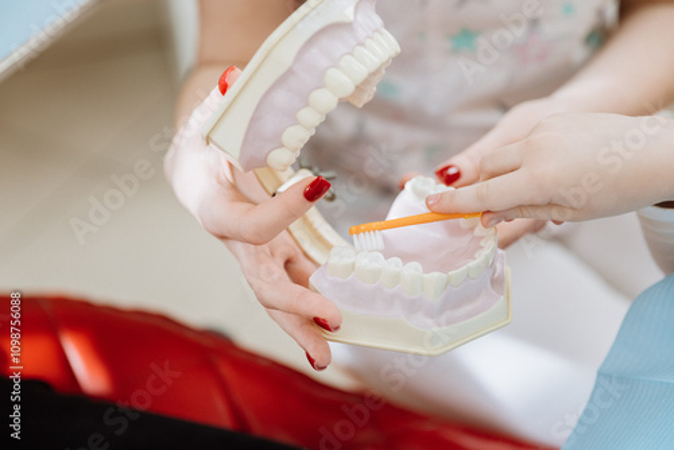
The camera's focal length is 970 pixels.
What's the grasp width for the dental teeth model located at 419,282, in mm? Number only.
103

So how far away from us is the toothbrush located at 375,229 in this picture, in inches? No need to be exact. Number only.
21

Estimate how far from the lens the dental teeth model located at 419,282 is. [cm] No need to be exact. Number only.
52

